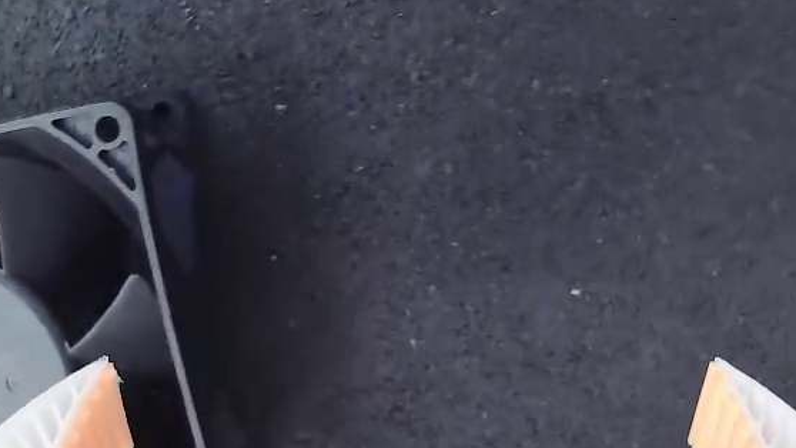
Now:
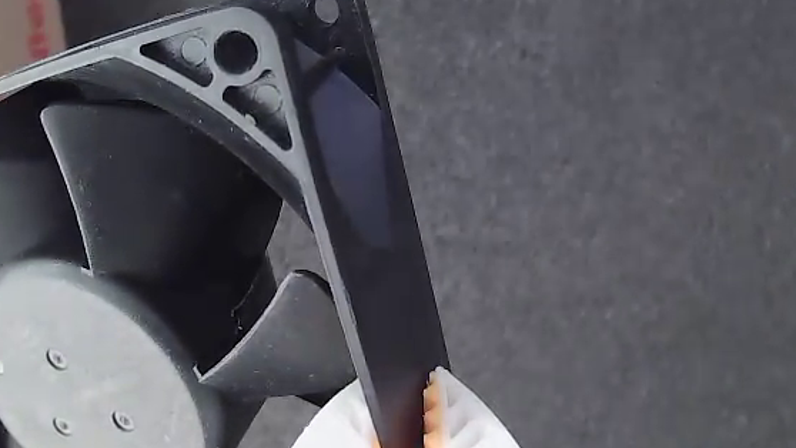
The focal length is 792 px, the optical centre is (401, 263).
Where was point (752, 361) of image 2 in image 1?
out of view
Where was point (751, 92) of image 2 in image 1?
out of view
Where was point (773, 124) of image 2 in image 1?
out of view
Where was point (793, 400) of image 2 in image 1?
out of view
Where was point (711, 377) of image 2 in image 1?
out of view
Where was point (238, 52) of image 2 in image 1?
on the gripper
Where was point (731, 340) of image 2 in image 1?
out of view
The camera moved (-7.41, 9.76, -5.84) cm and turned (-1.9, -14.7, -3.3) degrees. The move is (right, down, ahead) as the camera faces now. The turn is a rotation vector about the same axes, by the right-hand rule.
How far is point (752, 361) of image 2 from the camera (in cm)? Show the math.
Same point in image 1: out of view, so can't triangulate
Depth by eye ≈ 24.9 cm
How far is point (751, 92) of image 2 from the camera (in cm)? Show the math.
Same point in image 1: out of view, so can't triangulate
Depth by eye ≈ 22.3 cm
